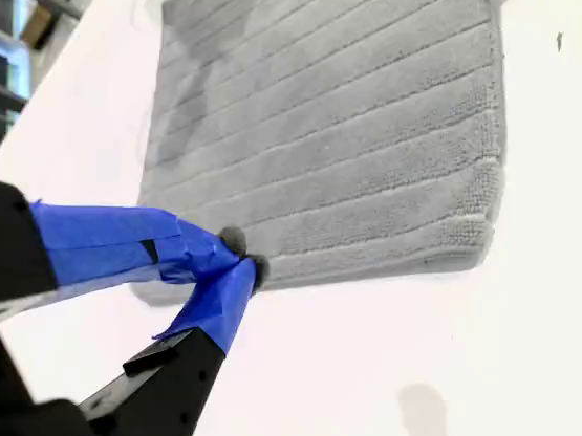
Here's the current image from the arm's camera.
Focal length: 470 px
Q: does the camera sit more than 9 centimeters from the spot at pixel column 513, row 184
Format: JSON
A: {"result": true}
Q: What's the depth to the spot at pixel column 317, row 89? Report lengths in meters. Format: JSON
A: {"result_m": 0.270}
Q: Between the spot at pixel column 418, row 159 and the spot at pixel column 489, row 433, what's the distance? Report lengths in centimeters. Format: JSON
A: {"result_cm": 11.7}
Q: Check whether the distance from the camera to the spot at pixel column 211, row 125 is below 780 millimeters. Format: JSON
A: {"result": true}
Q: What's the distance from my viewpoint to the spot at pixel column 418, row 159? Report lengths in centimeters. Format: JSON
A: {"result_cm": 22.0}
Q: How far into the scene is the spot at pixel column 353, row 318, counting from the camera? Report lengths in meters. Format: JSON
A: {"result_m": 0.229}
